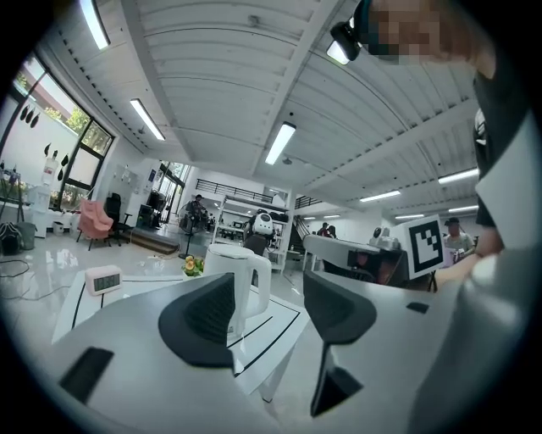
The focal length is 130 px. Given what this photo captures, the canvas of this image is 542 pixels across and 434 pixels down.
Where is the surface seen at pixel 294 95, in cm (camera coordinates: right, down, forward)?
(32.2, -154.2, 130.3)

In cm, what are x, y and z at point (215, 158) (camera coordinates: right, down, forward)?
(-155.1, -158.8, 335.0)

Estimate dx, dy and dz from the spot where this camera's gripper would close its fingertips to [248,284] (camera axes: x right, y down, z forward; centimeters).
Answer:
(-6.4, 13.6, 20.3)

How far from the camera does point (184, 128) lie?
2.111m

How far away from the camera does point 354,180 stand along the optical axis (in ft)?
10.169

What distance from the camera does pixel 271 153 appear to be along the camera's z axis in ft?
7.319

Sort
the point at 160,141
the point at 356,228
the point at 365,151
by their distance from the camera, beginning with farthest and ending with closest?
1. the point at 356,228
2. the point at 160,141
3. the point at 365,151

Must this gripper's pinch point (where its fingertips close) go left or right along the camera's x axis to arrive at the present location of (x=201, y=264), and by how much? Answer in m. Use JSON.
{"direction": "left", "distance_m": 0.299}

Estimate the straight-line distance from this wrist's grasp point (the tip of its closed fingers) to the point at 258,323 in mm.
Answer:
419

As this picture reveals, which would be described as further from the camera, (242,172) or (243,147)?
(242,172)

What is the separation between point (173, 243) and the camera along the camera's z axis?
2.781 meters

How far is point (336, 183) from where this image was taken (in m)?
3.494

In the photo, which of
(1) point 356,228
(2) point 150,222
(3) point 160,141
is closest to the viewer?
(3) point 160,141

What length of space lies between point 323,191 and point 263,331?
4.587 metres

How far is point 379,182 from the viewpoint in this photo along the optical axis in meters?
2.759

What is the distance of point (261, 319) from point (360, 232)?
5852 mm

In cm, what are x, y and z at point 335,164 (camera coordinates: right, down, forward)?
(153.4, -112.6, 267.5)

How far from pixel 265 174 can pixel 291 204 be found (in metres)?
1.285

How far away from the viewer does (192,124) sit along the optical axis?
203.1 cm

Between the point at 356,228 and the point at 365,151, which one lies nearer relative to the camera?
the point at 365,151

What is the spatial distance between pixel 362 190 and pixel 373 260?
440.1 cm

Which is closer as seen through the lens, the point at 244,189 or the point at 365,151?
the point at 365,151

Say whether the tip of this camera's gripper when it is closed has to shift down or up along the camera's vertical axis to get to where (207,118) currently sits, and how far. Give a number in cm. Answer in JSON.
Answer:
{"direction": "up", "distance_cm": 178.8}

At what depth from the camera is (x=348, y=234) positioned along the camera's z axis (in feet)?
16.768

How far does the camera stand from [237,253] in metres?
0.303

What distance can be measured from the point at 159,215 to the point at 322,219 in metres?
7.118

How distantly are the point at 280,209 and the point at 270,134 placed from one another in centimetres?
217.7
